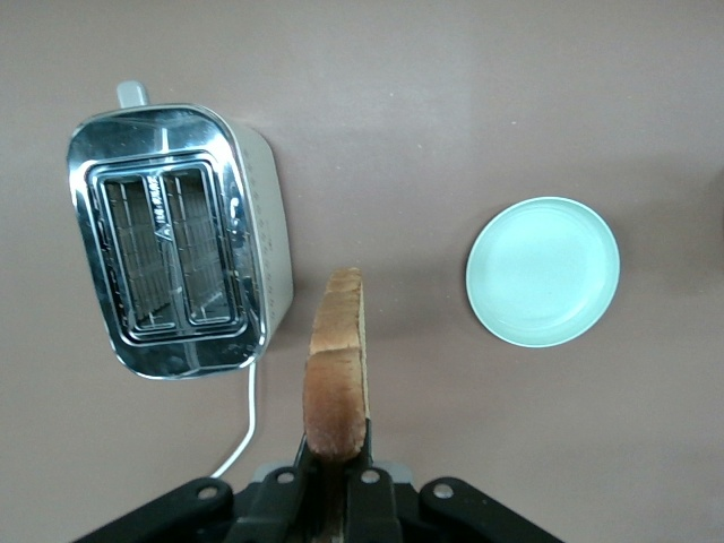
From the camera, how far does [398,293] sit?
1.938 feet

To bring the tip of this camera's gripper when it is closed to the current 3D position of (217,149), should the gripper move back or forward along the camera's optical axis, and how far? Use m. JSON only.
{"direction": "forward", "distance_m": 0.206}

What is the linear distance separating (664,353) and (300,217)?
1.774 ft

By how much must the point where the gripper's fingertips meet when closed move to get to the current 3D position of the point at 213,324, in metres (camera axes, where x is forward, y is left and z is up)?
(0.240, 0.130, 0.018)

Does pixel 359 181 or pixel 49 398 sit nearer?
pixel 359 181

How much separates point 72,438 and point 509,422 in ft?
2.081

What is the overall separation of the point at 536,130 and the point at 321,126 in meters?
0.269

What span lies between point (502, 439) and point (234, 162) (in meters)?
0.530

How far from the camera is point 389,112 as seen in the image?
54.0 centimetres

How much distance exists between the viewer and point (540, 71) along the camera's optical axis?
532 mm

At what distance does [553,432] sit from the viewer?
2.093 ft

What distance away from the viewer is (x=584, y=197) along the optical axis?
565 millimetres

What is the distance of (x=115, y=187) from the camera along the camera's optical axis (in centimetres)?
39.0

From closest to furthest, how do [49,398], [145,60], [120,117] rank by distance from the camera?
[120,117]
[145,60]
[49,398]

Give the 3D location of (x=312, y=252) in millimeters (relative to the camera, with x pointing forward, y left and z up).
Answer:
(577, 70, 30)

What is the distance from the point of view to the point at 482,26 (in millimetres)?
520

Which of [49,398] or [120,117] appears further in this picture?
[49,398]

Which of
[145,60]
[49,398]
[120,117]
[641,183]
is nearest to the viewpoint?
[120,117]

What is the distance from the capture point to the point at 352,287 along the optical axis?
0.191 meters

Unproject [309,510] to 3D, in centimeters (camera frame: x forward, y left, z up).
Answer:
(12.2, 1.6, -6.6)

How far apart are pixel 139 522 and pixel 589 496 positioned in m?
0.742

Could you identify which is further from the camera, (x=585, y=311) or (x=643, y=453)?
(x=643, y=453)

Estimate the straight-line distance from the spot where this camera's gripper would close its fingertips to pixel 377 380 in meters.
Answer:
0.462

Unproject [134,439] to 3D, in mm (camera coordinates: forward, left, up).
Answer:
(632, 337, -238)

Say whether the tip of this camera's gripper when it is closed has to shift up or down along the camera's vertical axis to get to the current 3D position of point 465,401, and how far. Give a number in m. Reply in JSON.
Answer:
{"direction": "down", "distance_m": 0.117}

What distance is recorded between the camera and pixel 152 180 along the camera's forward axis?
37.5cm

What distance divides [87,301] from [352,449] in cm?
58.8
